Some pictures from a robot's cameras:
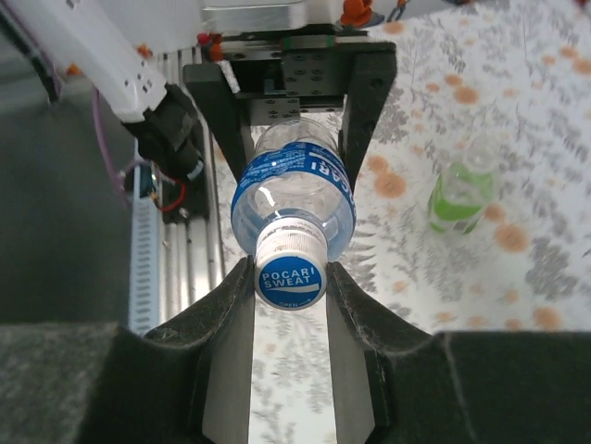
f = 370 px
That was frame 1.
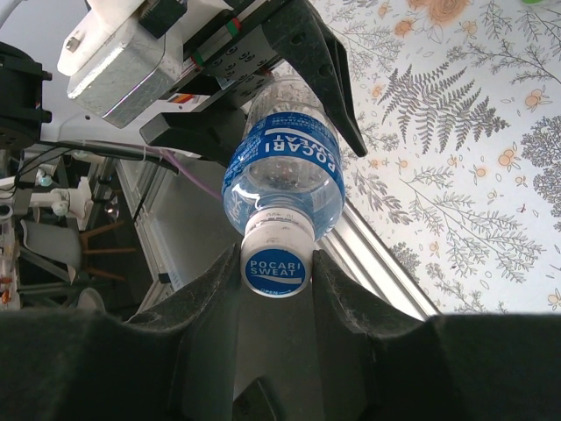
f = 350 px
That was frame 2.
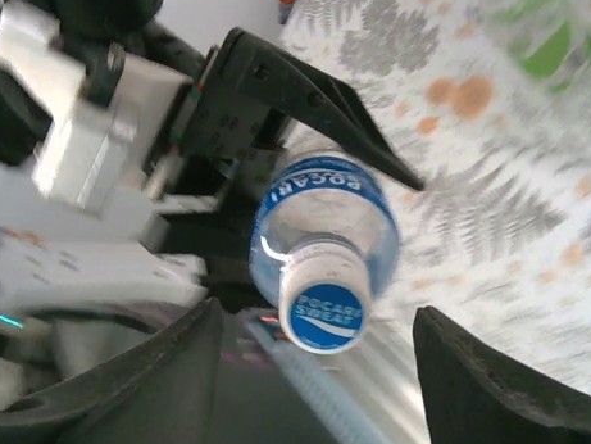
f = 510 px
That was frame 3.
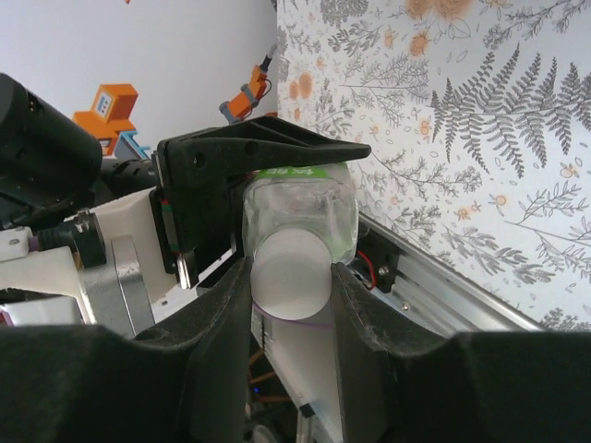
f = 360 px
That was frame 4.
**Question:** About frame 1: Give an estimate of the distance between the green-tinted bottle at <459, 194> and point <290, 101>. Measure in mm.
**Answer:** 243 millimeters

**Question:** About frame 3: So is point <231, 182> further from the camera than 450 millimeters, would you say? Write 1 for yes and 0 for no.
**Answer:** 0

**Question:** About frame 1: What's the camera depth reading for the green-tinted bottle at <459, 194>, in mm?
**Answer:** 395 millimeters

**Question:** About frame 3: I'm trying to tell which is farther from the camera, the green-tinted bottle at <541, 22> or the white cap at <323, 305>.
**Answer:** The green-tinted bottle

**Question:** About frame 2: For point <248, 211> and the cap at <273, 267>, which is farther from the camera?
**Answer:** Point <248, 211>

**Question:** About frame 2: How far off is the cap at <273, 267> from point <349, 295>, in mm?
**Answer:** 50 millimeters

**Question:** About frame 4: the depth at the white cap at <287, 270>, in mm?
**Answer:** 142 millimeters

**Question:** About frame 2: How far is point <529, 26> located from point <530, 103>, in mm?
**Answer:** 76 millimeters

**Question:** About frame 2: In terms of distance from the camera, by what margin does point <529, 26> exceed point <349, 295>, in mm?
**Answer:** 245 millimeters

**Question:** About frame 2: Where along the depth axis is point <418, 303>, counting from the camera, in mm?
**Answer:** 408 millimeters

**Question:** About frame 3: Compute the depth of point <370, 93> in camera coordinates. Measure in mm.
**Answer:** 623 millimeters

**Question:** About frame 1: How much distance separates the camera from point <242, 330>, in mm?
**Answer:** 78 millimeters

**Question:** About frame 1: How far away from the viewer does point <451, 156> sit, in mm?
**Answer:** 544 millimeters

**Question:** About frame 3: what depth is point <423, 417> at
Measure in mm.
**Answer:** 484 millimeters

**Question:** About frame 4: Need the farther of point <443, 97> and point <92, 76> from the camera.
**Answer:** Point <92, 76>

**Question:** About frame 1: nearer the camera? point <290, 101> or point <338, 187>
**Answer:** Point <338, 187>

